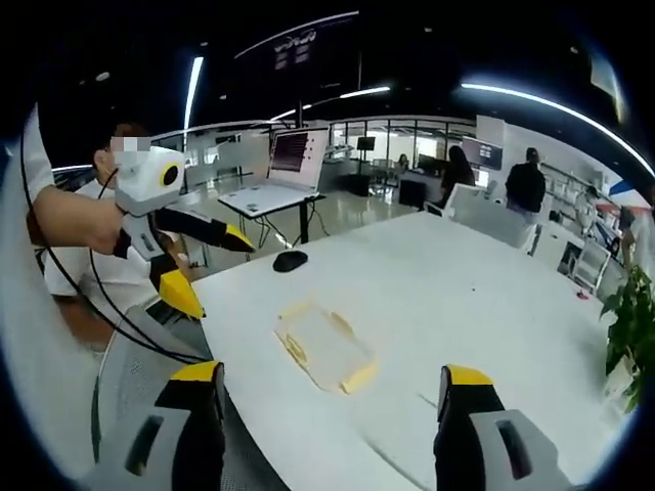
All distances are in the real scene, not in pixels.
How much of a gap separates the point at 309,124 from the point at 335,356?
22.183 feet

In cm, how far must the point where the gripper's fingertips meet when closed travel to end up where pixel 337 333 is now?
25.8

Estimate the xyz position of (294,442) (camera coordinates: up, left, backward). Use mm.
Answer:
(-229, 44, -200)

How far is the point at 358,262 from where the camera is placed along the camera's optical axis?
1.971 ft

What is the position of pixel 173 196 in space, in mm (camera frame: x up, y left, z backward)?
(75, 180, -195)

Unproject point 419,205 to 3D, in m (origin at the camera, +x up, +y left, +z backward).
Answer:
(1.054, -1.669, -3.659)

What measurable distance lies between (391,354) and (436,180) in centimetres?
387.2

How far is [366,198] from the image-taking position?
4.48m

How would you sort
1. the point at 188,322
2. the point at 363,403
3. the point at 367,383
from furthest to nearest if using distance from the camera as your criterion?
the point at 188,322 > the point at 367,383 > the point at 363,403

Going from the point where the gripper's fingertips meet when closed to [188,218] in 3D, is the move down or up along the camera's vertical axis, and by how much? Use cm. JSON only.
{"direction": "up", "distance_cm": 10.7}

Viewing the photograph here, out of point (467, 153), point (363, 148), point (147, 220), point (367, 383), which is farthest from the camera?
point (363, 148)

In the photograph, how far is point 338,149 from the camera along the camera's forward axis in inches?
192.79

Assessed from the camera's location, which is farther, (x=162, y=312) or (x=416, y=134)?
(x=416, y=134)

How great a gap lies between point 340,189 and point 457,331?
5078mm

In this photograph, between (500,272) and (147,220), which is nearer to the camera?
(147,220)

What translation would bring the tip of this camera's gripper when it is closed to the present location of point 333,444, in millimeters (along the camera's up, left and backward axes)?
(-175, 6, -72)

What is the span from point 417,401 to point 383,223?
751 millimetres

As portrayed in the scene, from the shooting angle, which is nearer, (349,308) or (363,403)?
(363,403)

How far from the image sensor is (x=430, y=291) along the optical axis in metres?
0.48

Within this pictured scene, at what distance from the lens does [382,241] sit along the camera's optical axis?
72.7 centimetres

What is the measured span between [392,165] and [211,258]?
4.70 m

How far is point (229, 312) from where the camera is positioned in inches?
16.17

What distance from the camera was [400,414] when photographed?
0.23 meters

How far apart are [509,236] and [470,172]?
1.14m

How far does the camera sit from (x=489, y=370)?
270 millimetres

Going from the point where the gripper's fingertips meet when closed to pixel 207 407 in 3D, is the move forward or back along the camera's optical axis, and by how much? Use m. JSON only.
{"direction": "back", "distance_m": 0.068}

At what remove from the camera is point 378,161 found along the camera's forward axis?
5068mm
